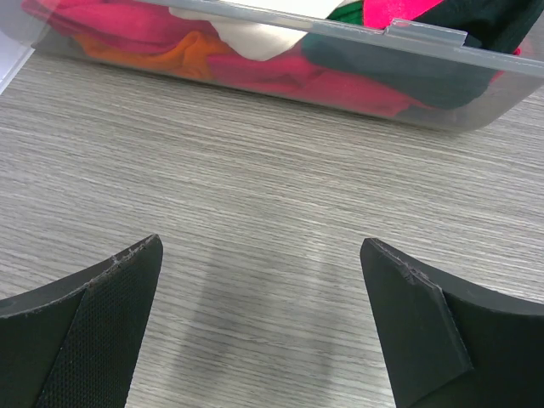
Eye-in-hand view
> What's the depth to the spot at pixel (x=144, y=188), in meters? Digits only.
0.220
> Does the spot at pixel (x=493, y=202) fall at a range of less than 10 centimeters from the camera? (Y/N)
N.
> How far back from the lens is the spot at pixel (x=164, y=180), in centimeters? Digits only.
22.3
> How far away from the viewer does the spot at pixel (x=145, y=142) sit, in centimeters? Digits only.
23.7
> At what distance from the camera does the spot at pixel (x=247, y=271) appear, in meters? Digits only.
0.198
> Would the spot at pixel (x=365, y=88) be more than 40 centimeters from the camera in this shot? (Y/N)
N.
